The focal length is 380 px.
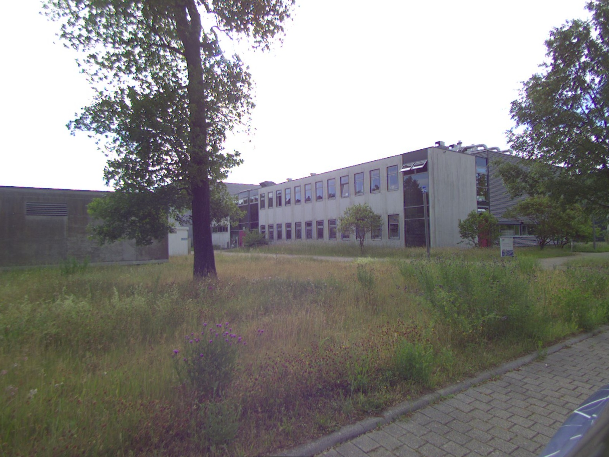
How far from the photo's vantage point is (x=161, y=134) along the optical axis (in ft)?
29.8

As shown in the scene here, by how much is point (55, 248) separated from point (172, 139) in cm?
1292

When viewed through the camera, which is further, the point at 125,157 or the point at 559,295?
the point at 125,157

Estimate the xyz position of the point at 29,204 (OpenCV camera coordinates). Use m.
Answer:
(-13.35, -1.11, 17.60)

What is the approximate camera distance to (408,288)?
27.7 ft

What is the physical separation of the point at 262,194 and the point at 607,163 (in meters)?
37.3

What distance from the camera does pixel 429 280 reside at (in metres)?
5.82

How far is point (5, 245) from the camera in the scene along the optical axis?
1696 centimetres

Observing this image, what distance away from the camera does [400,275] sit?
30.9 ft

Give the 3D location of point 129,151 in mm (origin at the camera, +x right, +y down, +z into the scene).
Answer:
(-5235, -2237, 11021)

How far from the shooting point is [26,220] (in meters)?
17.5

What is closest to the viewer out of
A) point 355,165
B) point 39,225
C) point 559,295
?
point 559,295

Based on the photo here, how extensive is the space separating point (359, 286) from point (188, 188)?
17.7ft

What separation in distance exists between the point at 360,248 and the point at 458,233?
7.81 m

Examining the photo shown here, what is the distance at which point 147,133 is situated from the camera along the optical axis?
30.0 feet

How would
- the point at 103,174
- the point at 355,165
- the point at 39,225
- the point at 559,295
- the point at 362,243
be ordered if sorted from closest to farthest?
the point at 559,295
the point at 103,174
the point at 39,225
the point at 362,243
the point at 355,165

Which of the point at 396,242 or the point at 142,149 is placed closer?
the point at 142,149

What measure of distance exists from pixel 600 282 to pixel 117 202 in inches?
486

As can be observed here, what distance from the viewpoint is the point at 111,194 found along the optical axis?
33.9 ft

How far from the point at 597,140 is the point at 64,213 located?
24.6m

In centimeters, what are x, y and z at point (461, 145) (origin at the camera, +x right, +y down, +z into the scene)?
(1475, -755, 3654)

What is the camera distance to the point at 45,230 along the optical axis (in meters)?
18.0

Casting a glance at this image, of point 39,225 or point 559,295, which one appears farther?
point 39,225
